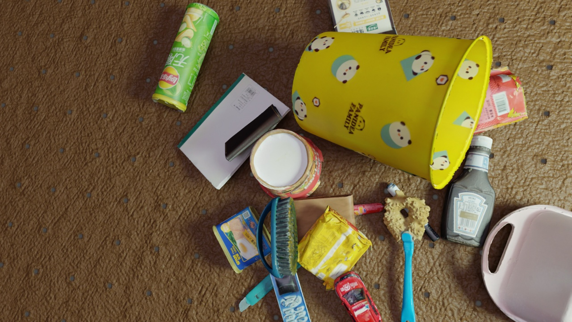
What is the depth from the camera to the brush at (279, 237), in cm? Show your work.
Opposite edges: (275, 197), (279, 278)
Real size across the view ≈ 14.3 cm
Size in the image = √((279 - 275)² + (278 - 197)²) = 81 px
Focal length ≈ 410 px
Depth = focal length × real size / size in the image = 410 × 14.3 / 81 = 72.4 cm
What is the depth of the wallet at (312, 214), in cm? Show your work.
Opposite edges: (296, 221), (354, 215)
Real size across the view ≈ 10.9 cm
Size in the image = √((354 - 296)² + (221 - 215)²) = 58 px
Depth = focal length × real size / size in the image = 410 × 10.9 / 58 = 77.1 cm
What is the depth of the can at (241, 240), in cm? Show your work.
Opposite edges: (231, 216), (256, 261)
Real size across the view ≈ 9.8 cm
Size in the image = √((256 - 231)² + (261 - 216)²) = 51 px
Depth = focal length × real size / size in the image = 410 × 9.8 / 51 = 78.8 cm
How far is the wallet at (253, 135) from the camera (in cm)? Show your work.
Opposite edges: (225, 155), (279, 111)
Real size across the view ≈ 12.7 cm
Size in the image = √((279 - 225)² + (155 - 111)²) = 70 px
Depth = focal length × real size / size in the image = 410 × 12.7 / 70 = 74.4 cm
